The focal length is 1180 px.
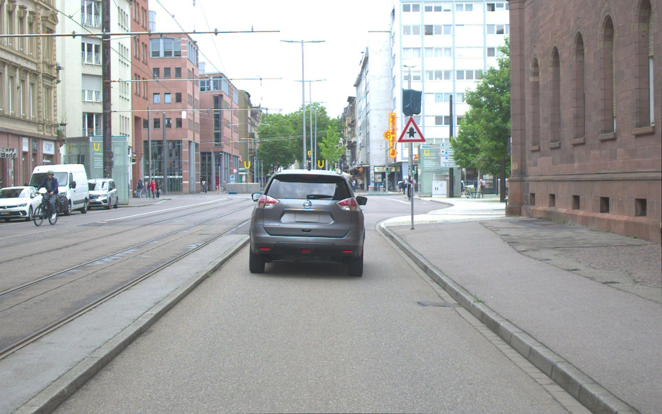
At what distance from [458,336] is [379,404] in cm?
369

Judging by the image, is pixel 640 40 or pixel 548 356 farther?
pixel 640 40

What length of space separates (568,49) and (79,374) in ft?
92.1

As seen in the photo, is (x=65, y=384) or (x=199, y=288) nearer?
(x=65, y=384)

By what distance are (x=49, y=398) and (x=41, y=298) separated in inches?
241

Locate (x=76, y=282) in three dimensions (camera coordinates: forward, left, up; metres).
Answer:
(15.14, 3.24, -1.01)

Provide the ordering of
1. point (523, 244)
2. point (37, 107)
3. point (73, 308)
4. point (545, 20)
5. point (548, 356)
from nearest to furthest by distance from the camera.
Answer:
1. point (548, 356)
2. point (73, 308)
3. point (523, 244)
4. point (545, 20)
5. point (37, 107)

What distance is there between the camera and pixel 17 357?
894cm

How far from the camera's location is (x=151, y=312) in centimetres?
1174

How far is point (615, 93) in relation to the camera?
28.2 m

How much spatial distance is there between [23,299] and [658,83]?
1616 cm

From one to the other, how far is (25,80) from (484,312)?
179ft

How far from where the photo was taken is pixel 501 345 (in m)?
10.9

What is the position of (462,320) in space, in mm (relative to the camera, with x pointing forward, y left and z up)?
(12745, -1444, -1259)

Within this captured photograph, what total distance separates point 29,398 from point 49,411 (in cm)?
19

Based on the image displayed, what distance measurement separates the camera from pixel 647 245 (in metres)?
21.5

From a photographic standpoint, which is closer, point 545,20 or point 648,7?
point 648,7

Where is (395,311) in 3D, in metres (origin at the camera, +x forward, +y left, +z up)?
(13.24, -0.75, -1.21)

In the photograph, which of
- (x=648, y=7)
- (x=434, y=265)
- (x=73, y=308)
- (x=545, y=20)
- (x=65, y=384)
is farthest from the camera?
(x=545, y=20)

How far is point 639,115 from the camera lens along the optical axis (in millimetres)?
25830

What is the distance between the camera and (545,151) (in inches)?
1466

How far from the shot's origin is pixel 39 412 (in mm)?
6983

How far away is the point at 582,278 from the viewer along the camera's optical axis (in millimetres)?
15660
